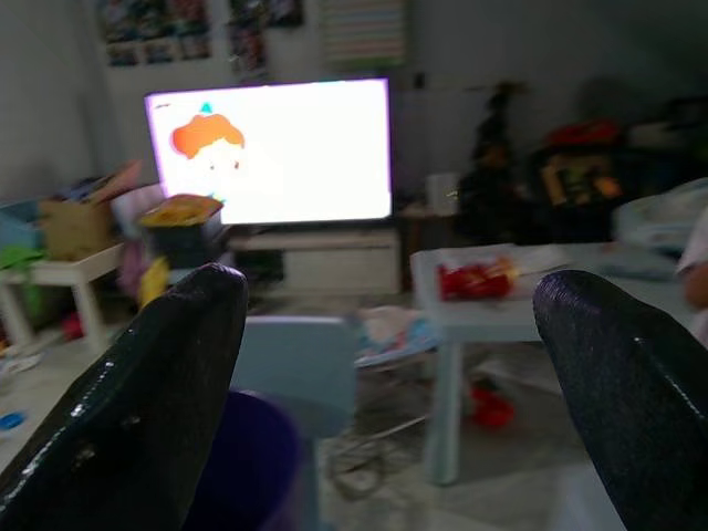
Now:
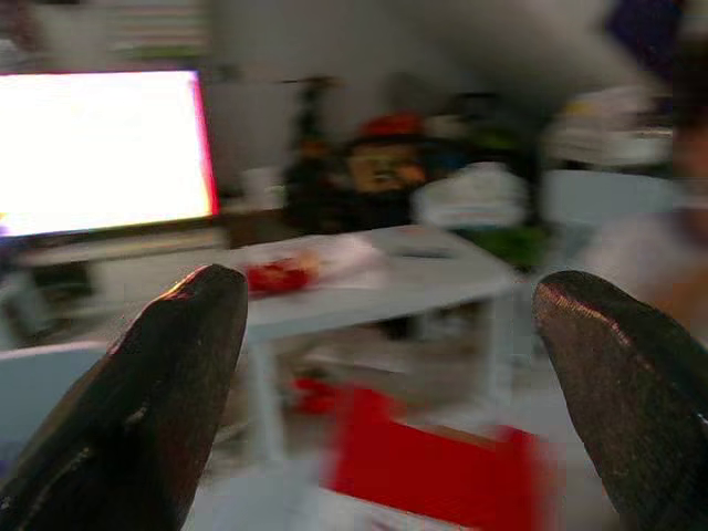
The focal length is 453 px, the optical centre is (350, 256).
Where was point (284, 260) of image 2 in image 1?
[487, 266]
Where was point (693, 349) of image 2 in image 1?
on the gripper
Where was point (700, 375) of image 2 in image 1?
on the gripper
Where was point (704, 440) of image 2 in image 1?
on the gripper
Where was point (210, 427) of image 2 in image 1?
on the gripper
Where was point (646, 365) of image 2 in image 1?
on the gripper
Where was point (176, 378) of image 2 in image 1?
on the gripper
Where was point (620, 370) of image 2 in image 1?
on the gripper
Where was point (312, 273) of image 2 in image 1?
[512, 283]
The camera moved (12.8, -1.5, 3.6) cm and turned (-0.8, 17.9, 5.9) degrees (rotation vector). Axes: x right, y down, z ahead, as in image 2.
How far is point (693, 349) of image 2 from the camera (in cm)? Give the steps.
In image 1: it moves with the camera, so can't triangulate
Depth ≈ 6.6 cm
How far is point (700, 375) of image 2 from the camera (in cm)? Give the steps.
In image 1: it moves with the camera, so can't triangulate
Depth ≈ 6.2 cm
